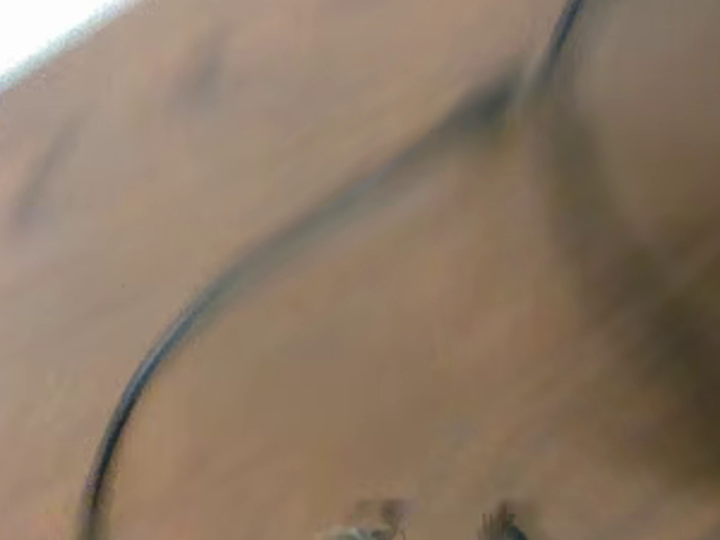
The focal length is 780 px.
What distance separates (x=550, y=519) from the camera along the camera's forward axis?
0.637 feet

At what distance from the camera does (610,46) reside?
9.56 inches

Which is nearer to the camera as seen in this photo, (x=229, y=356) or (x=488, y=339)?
(x=488, y=339)

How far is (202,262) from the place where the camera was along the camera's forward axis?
0.284m

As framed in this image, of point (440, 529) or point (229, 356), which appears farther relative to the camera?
point (229, 356)

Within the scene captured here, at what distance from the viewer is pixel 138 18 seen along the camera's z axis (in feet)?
1.174

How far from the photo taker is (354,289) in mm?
250

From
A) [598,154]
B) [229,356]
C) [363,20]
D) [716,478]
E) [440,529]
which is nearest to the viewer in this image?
[716,478]

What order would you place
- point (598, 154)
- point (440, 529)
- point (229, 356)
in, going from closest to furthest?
point (440, 529) < point (598, 154) < point (229, 356)

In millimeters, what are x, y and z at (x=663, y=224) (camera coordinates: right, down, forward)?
(85, -13, 212)

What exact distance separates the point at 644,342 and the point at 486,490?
0.192 ft

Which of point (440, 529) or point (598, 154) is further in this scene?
point (598, 154)

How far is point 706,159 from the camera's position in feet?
0.701

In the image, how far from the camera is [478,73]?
0.859 feet

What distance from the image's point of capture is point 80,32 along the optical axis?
0.373 m

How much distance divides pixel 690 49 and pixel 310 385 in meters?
0.153

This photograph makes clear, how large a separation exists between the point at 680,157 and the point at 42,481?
0.237 metres

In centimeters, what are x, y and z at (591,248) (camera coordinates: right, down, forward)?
(6.7, -0.6, 21.9)

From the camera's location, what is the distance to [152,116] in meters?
0.328

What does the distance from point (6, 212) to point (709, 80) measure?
0.924 feet

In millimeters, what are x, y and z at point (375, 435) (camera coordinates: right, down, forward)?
(5, 49, 226)

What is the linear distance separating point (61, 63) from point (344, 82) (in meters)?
0.155

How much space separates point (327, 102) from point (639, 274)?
5.22 inches
